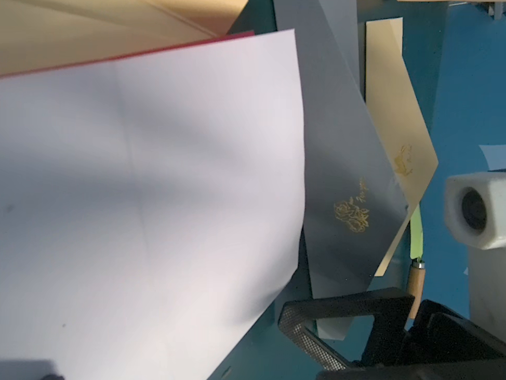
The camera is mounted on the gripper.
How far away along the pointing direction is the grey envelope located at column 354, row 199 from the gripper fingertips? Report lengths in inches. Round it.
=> 4
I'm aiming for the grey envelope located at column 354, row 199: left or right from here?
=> right
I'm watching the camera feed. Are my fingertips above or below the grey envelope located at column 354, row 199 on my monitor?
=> below
